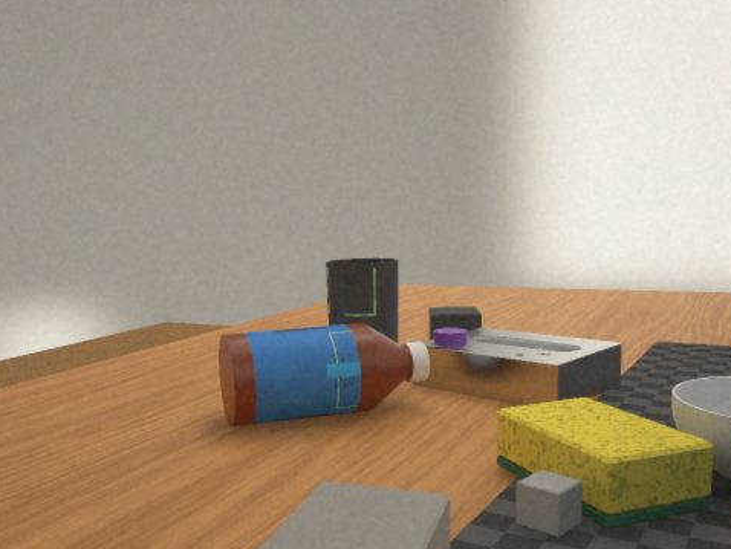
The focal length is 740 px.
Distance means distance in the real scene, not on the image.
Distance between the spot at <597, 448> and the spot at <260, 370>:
9.0 inches
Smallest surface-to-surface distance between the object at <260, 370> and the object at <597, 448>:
4.4 inches
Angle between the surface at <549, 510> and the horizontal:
90°
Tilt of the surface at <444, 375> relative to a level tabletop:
90°
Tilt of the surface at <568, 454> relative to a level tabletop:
89°
